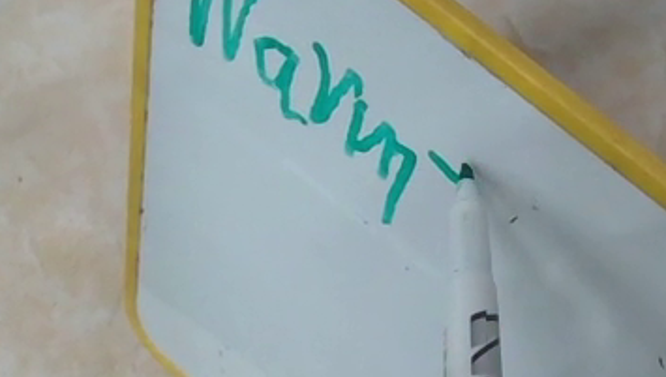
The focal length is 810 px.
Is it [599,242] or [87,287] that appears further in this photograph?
[87,287]

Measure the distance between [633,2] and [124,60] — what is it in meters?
0.23

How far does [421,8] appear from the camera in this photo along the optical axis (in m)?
0.17

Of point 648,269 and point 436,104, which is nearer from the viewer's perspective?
point 648,269

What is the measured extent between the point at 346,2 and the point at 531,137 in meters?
0.05

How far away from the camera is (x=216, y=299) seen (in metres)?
0.28

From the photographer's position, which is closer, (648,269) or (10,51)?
(648,269)

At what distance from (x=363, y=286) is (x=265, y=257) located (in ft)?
0.12

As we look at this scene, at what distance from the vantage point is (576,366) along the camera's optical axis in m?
0.18

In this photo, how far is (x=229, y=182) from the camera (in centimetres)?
24.6

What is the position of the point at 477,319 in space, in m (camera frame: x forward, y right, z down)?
(0.139, 0.025, 0.023)

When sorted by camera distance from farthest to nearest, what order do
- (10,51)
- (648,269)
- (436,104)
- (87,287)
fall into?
(10,51) → (87,287) → (436,104) → (648,269)

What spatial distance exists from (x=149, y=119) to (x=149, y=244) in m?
0.05

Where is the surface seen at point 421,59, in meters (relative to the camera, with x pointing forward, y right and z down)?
(0.177, 0.019, -0.027)

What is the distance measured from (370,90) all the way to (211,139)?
67 mm

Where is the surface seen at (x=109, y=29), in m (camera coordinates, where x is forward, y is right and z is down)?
(0.410, -0.097, -0.070)

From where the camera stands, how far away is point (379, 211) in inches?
8.16

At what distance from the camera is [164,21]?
9.31 inches

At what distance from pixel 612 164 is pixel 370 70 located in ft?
0.20

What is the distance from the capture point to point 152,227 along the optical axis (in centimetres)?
28.9

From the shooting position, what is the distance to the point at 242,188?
24.2 centimetres

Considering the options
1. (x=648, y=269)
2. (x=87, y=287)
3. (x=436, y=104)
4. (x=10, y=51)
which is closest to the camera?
(x=648, y=269)

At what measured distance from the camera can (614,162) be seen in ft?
0.50
